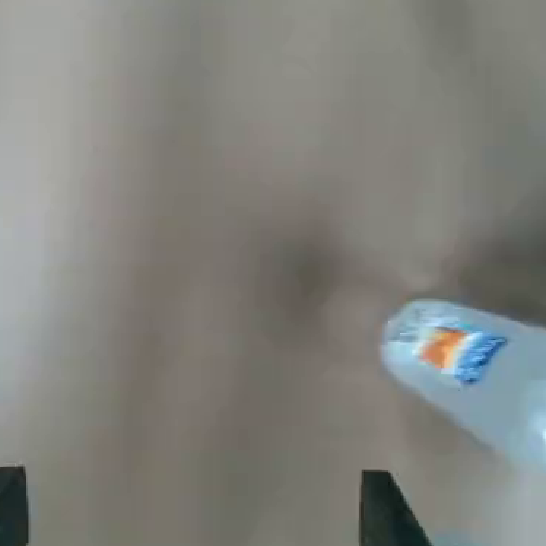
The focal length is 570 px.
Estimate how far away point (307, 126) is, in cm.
52.0
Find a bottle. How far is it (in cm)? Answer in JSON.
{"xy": [535, 391], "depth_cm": 33.9}
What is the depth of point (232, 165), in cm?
51.8
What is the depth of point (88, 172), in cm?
50.8
